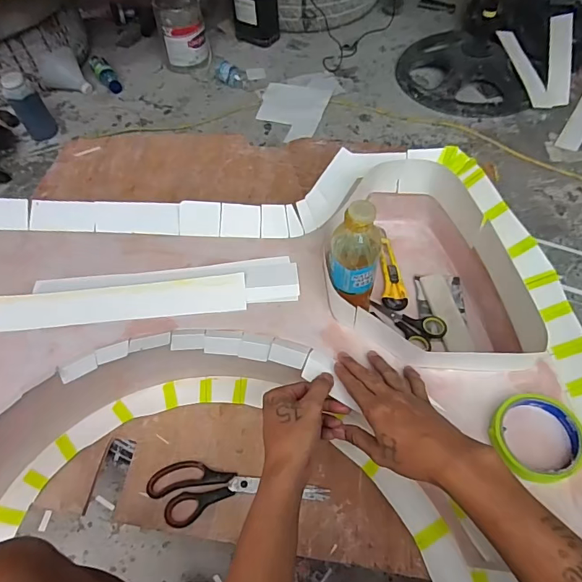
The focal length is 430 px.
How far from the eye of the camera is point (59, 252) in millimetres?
648

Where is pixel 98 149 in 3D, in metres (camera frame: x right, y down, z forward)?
(-0.454, -0.329, 1.025)

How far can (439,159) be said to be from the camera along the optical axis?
0.71 metres

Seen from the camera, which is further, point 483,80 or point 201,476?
point 483,80

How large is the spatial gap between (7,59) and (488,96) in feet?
5.23

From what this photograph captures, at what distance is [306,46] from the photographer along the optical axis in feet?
5.67

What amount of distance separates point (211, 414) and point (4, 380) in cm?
27.2

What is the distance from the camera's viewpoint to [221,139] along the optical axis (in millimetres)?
1000

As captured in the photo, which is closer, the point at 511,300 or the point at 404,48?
the point at 511,300

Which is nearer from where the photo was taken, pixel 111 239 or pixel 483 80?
pixel 111 239

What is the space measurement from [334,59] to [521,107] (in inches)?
26.42

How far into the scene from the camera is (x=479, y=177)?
2.189 feet

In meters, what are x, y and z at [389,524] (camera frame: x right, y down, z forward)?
(0.124, 0.298, 0.534)

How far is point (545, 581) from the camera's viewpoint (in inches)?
11.64

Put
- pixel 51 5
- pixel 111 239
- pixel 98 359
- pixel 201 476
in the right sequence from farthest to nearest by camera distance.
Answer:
pixel 51 5 → pixel 111 239 → pixel 201 476 → pixel 98 359

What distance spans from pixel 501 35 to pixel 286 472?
1661 mm

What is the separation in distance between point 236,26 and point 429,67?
0.76m

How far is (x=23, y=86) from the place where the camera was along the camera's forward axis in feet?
4.50

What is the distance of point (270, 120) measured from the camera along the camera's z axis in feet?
4.76

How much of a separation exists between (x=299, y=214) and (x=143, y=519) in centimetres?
47.6

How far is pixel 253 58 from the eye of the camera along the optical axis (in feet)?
5.54

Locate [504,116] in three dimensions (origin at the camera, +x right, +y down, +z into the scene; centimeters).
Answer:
(66.5, -54.1, 140.2)

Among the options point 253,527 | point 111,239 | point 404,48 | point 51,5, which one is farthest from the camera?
point 404,48
